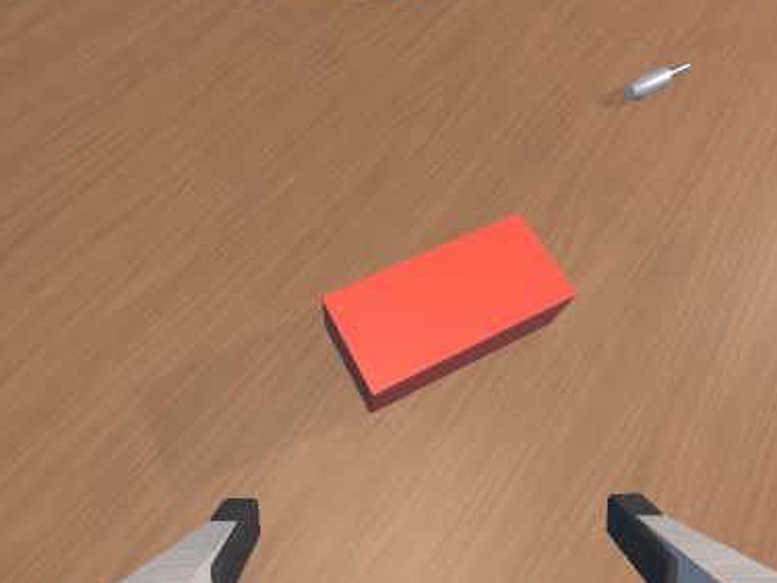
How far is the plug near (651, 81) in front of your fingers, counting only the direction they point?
Approximately 13.9 centimetres.
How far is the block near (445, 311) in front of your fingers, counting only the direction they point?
Approximately 4.2 centimetres.
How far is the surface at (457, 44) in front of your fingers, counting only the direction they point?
Approximately 15.6 centimetres.
